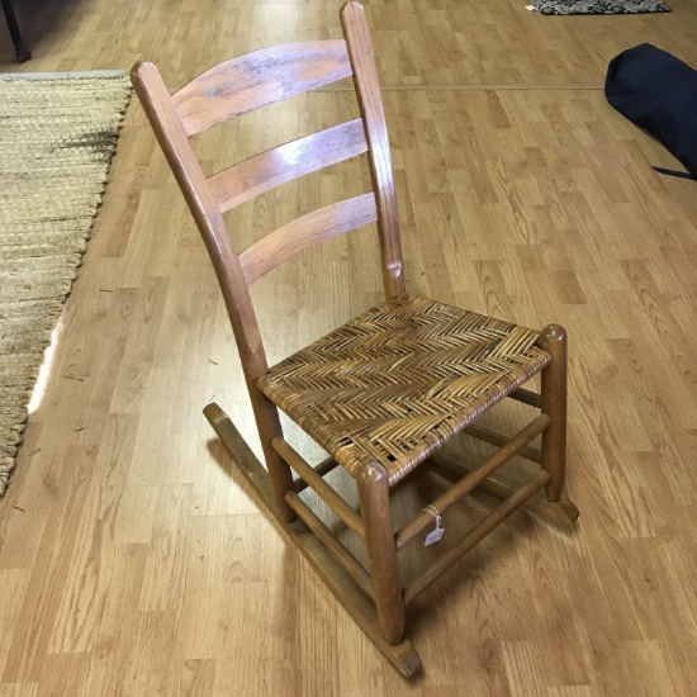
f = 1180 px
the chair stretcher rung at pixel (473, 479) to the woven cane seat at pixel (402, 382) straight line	0.6 ft
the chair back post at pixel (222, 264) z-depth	6.0 ft
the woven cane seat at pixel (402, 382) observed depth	6.2 ft
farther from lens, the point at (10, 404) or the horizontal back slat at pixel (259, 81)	the point at (10, 404)
